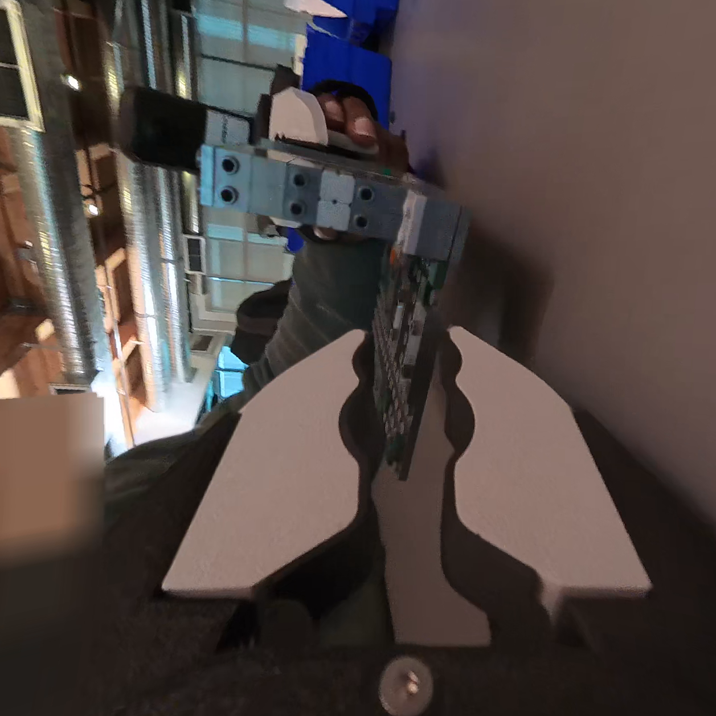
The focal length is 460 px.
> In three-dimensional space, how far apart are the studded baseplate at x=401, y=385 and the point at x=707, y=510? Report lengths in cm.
Around 9.6 centimetres, point to point.
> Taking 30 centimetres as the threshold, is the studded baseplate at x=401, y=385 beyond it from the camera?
nope
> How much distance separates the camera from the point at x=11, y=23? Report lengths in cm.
Somewhere near 302.5 centimetres.
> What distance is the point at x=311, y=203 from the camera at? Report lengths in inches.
5.5 inches.
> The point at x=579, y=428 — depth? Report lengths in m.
0.086 metres, roughly.
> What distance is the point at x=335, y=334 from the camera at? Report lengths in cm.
Looks like 44.1 centimetres.
